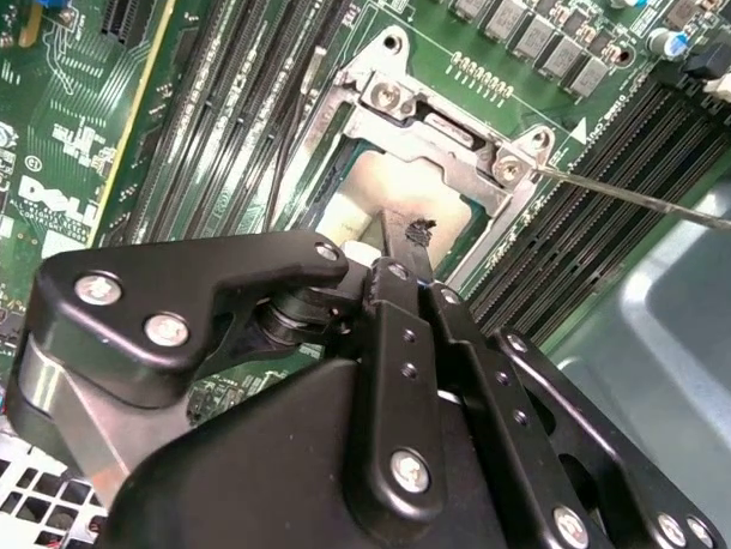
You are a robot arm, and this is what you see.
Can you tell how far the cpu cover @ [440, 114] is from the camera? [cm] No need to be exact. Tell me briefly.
The range from the camera to the cpu cover @ [440, 114] is 14 cm.
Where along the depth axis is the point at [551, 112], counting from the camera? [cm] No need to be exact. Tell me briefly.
In this image, the depth of the point at [551, 112] is roughly 15 cm.
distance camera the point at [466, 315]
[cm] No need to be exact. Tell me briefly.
From where the picture was taken, the point at [466, 315] is about 12 cm away.
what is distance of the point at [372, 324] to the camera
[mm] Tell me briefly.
In camera coordinates, the point at [372, 324] has a depth of 94 mm.
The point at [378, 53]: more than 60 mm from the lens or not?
Yes
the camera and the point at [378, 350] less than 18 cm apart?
Yes
